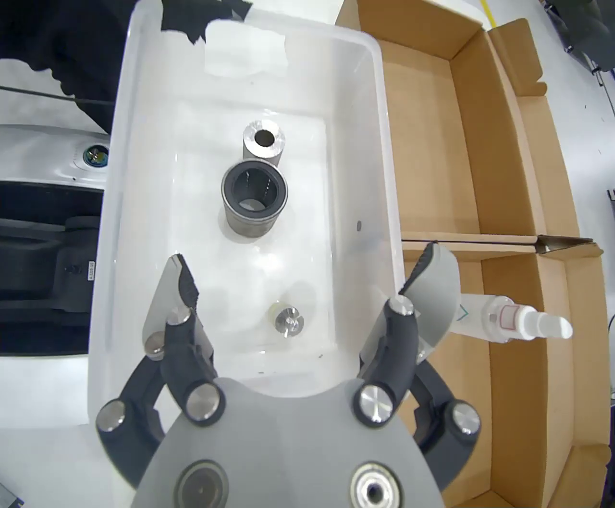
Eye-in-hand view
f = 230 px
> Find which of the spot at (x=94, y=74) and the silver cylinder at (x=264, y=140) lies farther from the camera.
the spot at (x=94, y=74)
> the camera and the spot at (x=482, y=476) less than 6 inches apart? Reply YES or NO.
NO
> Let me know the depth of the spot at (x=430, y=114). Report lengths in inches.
approximately 12.7 inches
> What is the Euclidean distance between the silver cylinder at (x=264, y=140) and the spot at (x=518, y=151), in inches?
approximately 12.3 inches
